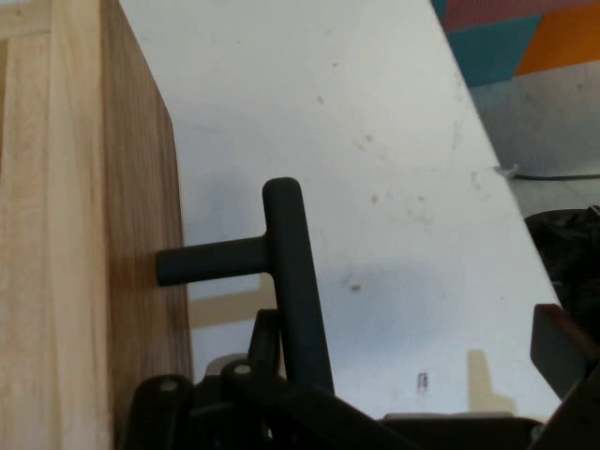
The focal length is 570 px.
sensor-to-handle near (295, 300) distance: 177 mm
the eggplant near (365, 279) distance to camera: not in the image
